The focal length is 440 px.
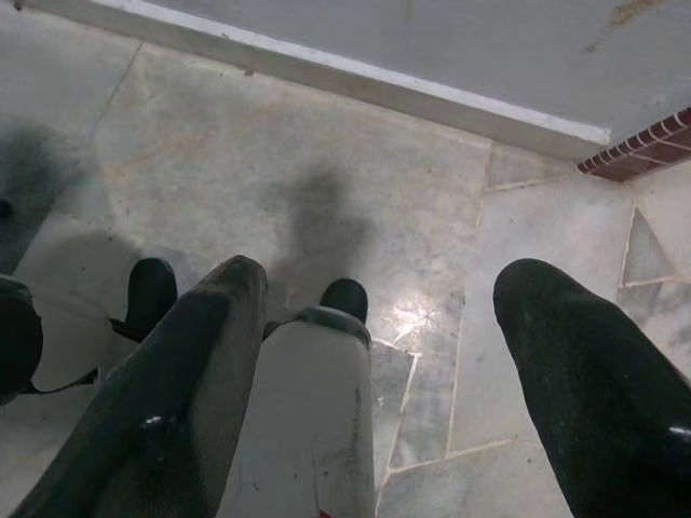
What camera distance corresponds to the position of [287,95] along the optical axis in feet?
2.182

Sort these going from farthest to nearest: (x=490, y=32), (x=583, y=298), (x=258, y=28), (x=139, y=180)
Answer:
(x=139, y=180)
(x=258, y=28)
(x=490, y=32)
(x=583, y=298)

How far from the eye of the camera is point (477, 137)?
2.136ft

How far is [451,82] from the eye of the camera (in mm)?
558

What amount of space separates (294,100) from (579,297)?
645 millimetres

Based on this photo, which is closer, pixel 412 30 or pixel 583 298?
pixel 583 298

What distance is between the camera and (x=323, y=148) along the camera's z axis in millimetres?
662

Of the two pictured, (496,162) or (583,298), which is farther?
(496,162)

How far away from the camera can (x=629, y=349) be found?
64 mm

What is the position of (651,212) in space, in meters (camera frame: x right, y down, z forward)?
(0.446, -0.060, 0.640)

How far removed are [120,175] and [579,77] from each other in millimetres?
638

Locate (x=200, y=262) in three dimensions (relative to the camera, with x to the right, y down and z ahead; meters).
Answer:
(-0.222, 0.015, 0.667)

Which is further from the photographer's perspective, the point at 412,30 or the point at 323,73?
the point at 323,73

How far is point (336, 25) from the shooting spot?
51.1cm

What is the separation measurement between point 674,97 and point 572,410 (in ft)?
1.739

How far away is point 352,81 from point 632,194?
0.439 m

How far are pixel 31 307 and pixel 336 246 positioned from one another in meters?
0.411

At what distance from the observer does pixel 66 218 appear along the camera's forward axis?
680 mm

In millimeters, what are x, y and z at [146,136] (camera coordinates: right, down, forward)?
(-309, -180, 676)

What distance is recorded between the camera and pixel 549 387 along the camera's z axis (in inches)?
3.02

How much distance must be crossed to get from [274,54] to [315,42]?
6.9 cm

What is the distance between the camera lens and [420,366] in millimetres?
643

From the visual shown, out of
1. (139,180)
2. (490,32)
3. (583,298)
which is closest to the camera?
(583,298)
